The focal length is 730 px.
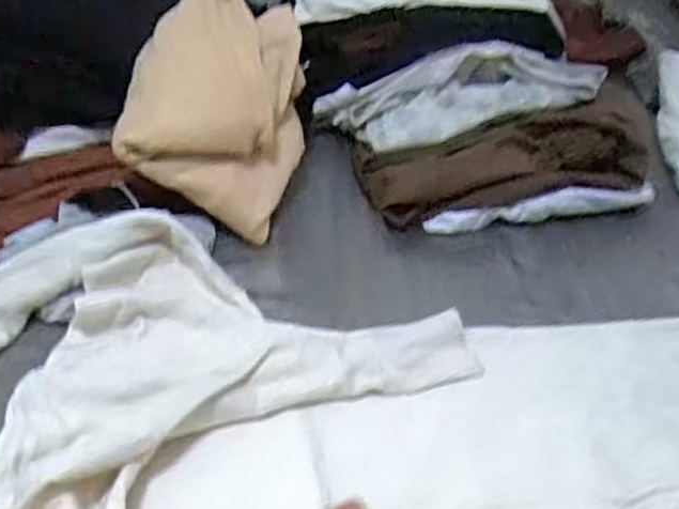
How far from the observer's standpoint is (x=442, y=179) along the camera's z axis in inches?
29.07

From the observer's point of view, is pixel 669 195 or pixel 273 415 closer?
pixel 273 415

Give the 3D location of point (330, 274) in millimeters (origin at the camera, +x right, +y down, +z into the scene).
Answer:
(-8, 18, 668)

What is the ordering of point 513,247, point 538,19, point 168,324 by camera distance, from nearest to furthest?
1. point 168,324
2. point 513,247
3. point 538,19

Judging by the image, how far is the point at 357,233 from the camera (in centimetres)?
71.4

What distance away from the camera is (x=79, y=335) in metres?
0.578

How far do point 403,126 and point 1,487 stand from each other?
19.59 inches

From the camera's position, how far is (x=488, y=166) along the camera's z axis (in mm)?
739

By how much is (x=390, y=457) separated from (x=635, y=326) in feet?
0.859

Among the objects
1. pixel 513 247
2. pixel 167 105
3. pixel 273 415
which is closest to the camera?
pixel 273 415

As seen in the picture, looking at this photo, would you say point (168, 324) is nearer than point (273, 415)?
No

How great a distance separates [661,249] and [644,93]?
0.310 meters

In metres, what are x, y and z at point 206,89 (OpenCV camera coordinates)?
(-0.118, -0.147, 0.648)

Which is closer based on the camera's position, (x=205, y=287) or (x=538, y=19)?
(x=205, y=287)

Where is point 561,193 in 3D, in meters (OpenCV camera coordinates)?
(0.222, -0.061, 0.727)

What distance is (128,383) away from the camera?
52.9cm

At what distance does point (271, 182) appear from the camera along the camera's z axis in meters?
0.688

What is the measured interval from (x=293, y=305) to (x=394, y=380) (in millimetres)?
122

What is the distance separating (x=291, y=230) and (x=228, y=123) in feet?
0.390

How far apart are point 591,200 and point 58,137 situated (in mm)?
522

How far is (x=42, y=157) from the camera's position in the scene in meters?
0.687

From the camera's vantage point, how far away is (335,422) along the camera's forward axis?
0.529 metres

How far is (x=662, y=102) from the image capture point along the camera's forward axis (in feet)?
2.836
